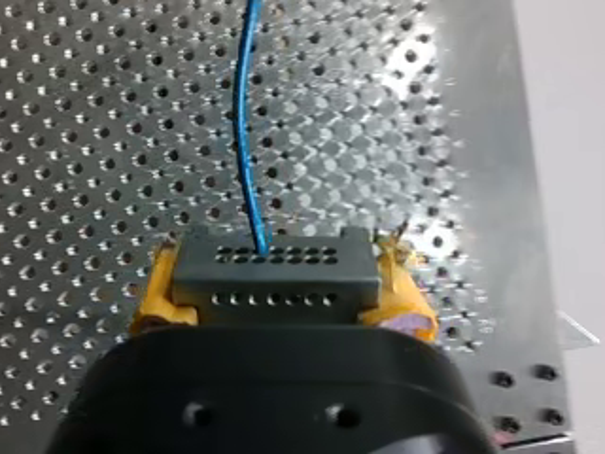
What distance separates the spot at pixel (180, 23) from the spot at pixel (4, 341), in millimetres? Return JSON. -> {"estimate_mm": 238}
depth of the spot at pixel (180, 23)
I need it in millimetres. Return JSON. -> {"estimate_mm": 372}
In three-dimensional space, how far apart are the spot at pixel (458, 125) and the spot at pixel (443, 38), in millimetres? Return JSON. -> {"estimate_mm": 58}
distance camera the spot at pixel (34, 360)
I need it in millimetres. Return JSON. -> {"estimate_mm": 367}
